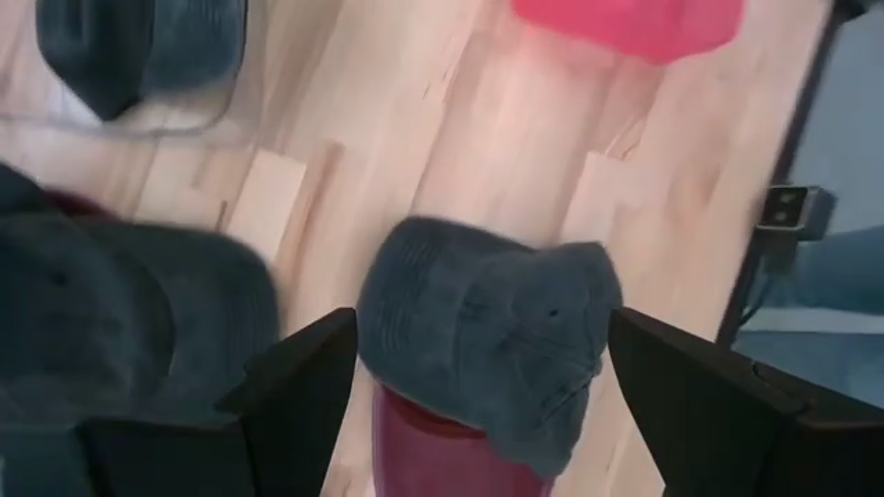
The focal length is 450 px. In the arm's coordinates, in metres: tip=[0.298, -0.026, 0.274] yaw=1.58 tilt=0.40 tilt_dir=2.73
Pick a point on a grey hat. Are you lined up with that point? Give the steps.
Grey hat: at (491, 325)
Spot straight below the gripper: (407, 284)
Gap right in the image ≈ 0.061 m
Gap up in the image ≈ -0.032 m
Image right, in the arm's axes = (cos(yaw), sin(yaw)) = (cos(1.58), sin(1.58)) = (-0.009, 1.000)
Image up, in the arm's axes = (-sin(yaw), cos(yaw)) = (-1.000, -0.009)
Move = gap right × image right + gap up × image up = 0.061 × (-0.009, 1.000) + (-0.032) × (-1.000, -0.009) = (0.031, 0.061) m
New position = tip + move = (0.298, -0.026) + (0.031, 0.061) = (0.329, 0.035) m
Distance to move = √(0.031² + 0.061²) = 0.068 m
Lined up (within 0.02 m)? 0.068 ≥ 0.02, so no
